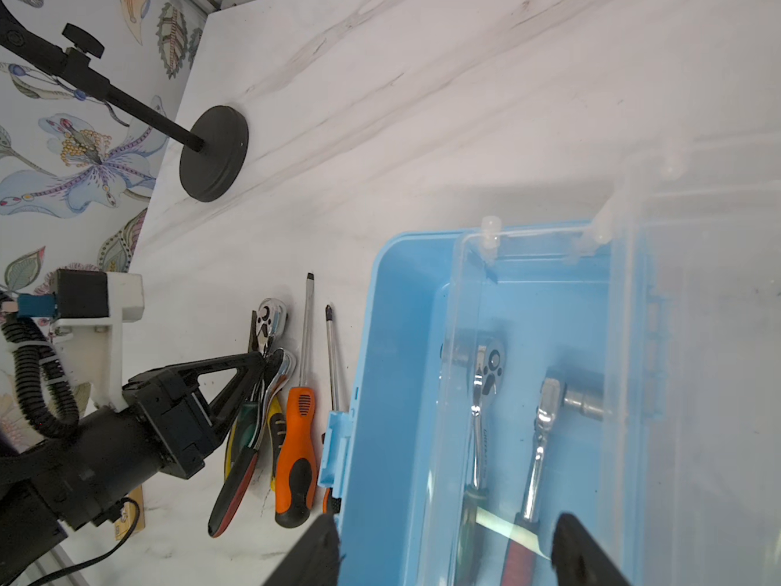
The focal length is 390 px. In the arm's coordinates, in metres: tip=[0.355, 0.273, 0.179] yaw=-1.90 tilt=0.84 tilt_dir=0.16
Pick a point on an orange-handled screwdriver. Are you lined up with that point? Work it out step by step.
Orange-handled screwdriver: at (297, 465)
Where the gripper would land if lowered straight down: (565, 470)
Error right in the picture ≈ -0.200 m
Error up in the picture ≈ -0.003 m
Picture right, in the arm's axes = (cos(yaw), sin(yaw)) = (cos(-1.90), sin(-1.90)) = (-0.323, -0.946)
Picture up, in the arm's axes = (-sin(yaw), cos(yaw)) = (0.946, -0.323)
Move = error right × picture right + error up × picture up = -0.200 × (-0.323, -0.946) + (-0.003) × (0.946, -0.323) = (0.062, 0.190) m
Target = tip + move = (0.355, 0.273) + (0.062, 0.190) = (0.417, 0.463) m
Distance to move = √(0.062² + 0.190²) = 0.200 m
Lined up (within 0.02 m)? 0.200 ≥ 0.02, so no
